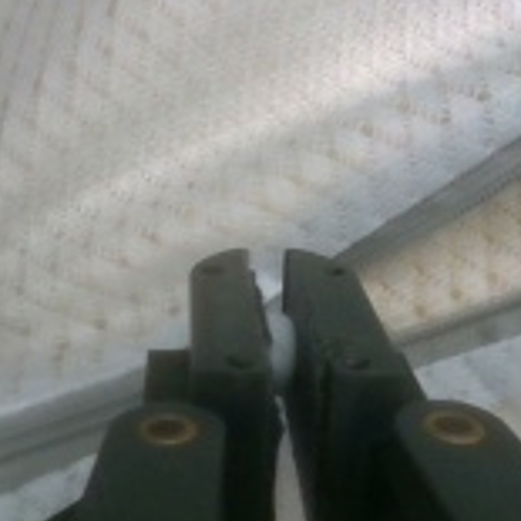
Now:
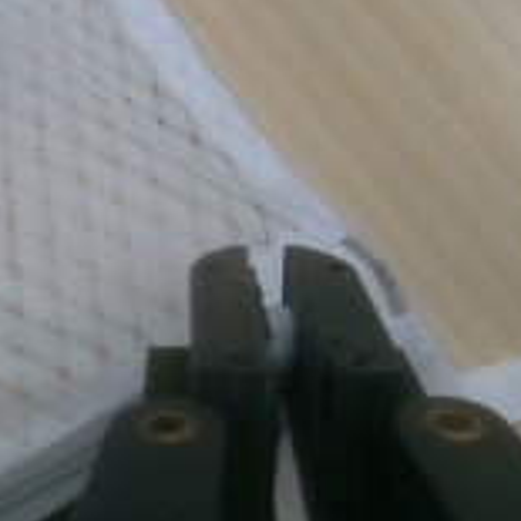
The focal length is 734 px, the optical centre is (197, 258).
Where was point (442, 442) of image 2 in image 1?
on the gripper
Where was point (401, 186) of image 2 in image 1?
out of view
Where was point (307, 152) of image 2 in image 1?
out of view
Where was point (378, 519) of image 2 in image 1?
on the gripper
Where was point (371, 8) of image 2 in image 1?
out of view
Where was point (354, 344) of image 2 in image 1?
on the gripper
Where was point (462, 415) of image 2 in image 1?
on the gripper
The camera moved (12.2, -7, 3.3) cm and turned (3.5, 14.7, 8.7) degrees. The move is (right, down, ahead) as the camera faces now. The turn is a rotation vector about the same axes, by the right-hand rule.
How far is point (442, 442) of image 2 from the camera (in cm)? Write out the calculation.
Match in image 1: it moves with the camera, so can't triangulate
Depth by eye ≈ 6.7 cm
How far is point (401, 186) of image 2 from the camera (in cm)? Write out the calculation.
Match in image 1: out of view, so can't triangulate
Depth by eye ≈ 15.5 cm
